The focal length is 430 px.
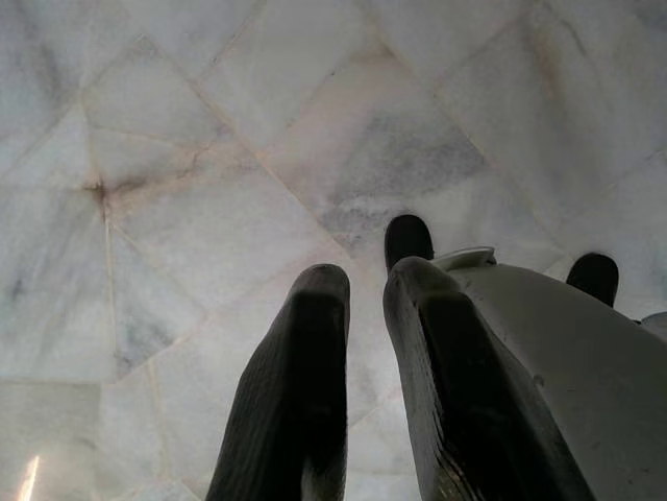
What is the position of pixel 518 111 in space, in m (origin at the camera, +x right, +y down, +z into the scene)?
(0.277, -0.208, 0.645)

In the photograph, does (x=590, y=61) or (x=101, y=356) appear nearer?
(x=590, y=61)

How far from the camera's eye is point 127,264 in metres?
0.70

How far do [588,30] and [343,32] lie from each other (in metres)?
0.37

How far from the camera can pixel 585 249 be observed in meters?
0.65

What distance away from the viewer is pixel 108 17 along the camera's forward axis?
678 millimetres

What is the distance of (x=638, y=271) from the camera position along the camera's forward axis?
2.145 ft

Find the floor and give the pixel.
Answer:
(210,124)

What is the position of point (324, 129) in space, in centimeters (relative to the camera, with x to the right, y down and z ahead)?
(-2.0, -18.3, 66.0)

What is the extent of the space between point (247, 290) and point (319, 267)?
1.997ft

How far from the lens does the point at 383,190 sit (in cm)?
66.1

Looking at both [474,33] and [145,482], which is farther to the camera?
[145,482]

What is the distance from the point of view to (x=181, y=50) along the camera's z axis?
0.68 m

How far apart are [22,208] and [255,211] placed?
40.4cm

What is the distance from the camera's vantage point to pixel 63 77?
0.69m

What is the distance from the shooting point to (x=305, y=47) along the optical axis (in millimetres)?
659

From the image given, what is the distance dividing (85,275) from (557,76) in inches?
32.28
